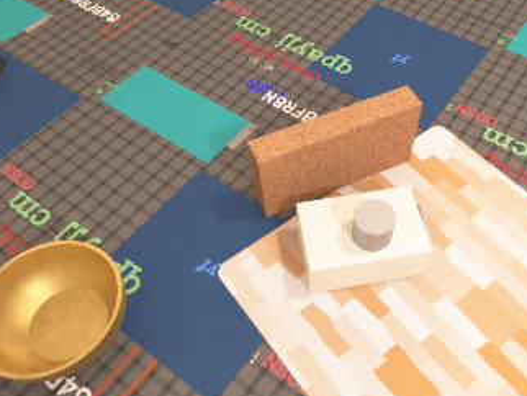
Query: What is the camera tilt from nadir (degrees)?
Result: around 36°
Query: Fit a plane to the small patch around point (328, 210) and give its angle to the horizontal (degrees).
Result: around 0°
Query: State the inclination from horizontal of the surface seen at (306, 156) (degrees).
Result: around 89°
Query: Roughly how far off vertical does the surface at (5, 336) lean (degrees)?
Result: around 39°
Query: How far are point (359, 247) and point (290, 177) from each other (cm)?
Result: around 6.8 cm
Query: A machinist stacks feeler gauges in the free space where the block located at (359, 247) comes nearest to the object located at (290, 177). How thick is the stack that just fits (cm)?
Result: around 1.8 cm
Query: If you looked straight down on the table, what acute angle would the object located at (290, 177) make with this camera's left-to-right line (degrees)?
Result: around 22°
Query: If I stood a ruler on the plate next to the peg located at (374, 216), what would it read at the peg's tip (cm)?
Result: around 2.1 cm
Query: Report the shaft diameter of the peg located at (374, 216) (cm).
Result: around 2.5 cm
